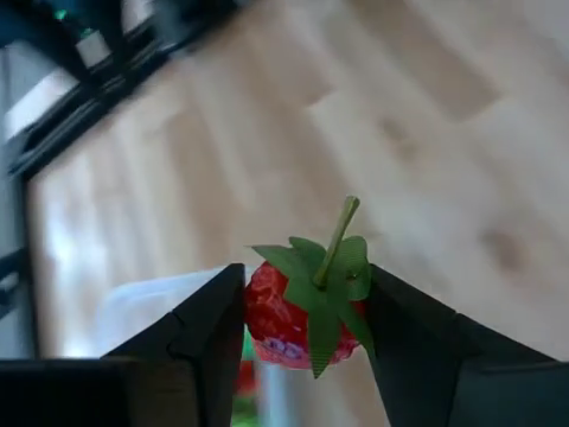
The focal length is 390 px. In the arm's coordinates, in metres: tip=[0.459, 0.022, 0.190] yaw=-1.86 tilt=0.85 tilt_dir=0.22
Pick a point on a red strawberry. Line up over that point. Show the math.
Red strawberry: at (288, 320)
Where the gripper would land: (308, 284)
Error right in the picture ≈ 0.005 m (measured in the arm's xy plane; from this camera angle, the point appears left of the landing spot)
Error up in the picture ≈ -0.012 m
Picture right, in the arm's axes = (cos(yaw), sin(yaw)) = (cos(-1.86), sin(-1.86)) = (-0.285, -0.958)
Picture up, in the arm's axes = (-sin(yaw), cos(yaw)) = (0.958, -0.285)
Move = error right * picture right + error up * picture up = 0.005 * (-0.285, -0.958) + (-0.012) * (0.958, -0.285) = (-0.013, -0.001) m
Target = tip + move = (0.459, 0.022) + (-0.013, -0.001) = (0.446, 0.021) m
Length of the move = sqrt((-0.013)^2 + (-0.001)^2) = 0.013 m
Already lined up (within 0.02 m)? 0.013 < 0.02, so yes
